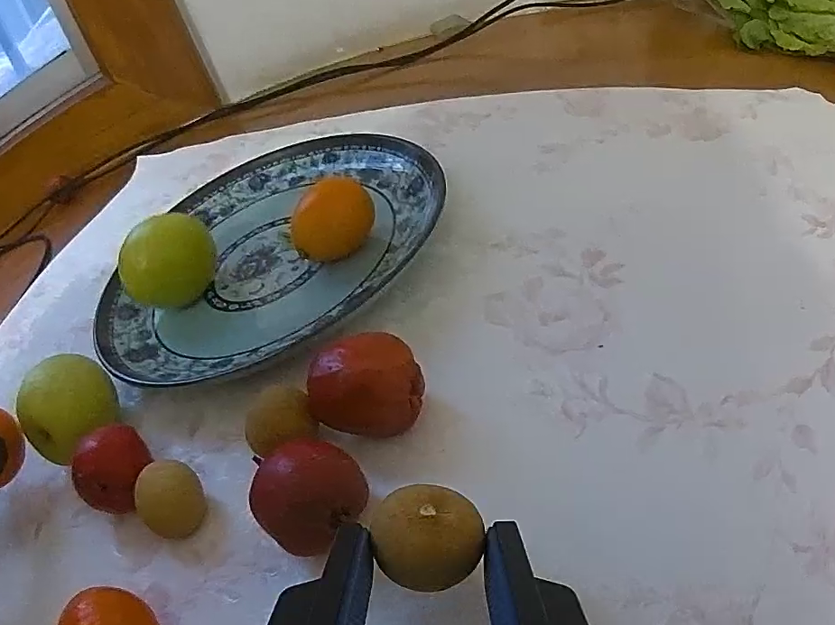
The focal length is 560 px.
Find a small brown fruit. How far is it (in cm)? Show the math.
Location: (428, 537)
Endpoints: (406, 485), (448, 588)
Apparent size = √((448 - 406)² + (588 - 485)²) = 111 px
True size ≈ 2.4 cm
Distance from the camera = focal length · true size / apparent size = 560 · 2.4 / 111 = 12.1 cm
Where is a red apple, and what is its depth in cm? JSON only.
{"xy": [309, 495], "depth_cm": 13.7}
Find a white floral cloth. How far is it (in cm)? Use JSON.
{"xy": [746, 333], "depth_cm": 16.1}
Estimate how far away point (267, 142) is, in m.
0.362
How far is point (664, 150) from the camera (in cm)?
23.5
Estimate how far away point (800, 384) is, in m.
0.143
